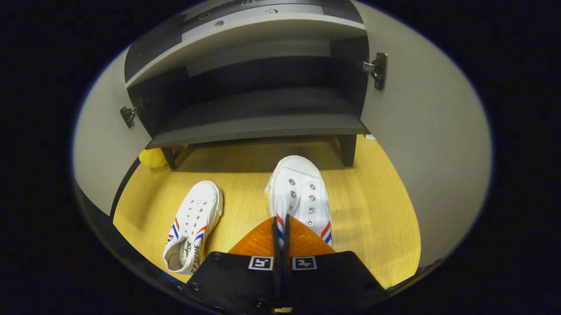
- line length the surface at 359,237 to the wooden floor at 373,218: 4.7 centimetres
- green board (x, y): Can't see any green board
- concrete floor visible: No
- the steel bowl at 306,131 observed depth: Steel bowl not visible
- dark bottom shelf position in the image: 262,117
